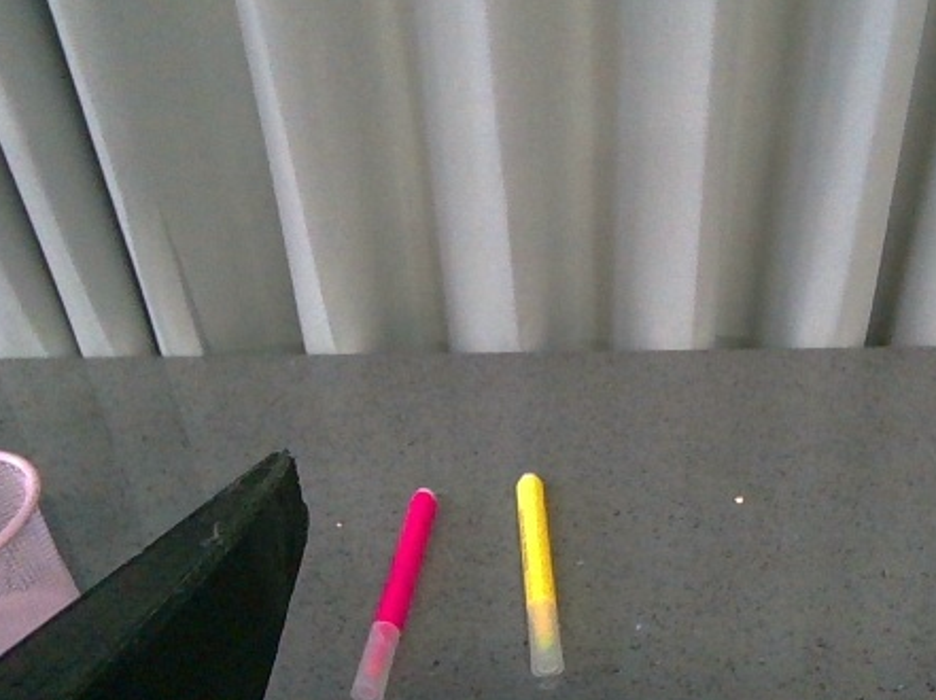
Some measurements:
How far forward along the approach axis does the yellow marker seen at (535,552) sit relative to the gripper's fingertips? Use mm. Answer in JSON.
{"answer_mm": 255}
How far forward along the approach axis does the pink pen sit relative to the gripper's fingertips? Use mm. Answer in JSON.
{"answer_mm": 212}
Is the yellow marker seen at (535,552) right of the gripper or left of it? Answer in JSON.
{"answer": "left"}
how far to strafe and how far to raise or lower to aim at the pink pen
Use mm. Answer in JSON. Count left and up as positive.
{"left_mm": 100, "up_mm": -291}
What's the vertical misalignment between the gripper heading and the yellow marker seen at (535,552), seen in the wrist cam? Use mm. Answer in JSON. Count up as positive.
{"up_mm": -287}
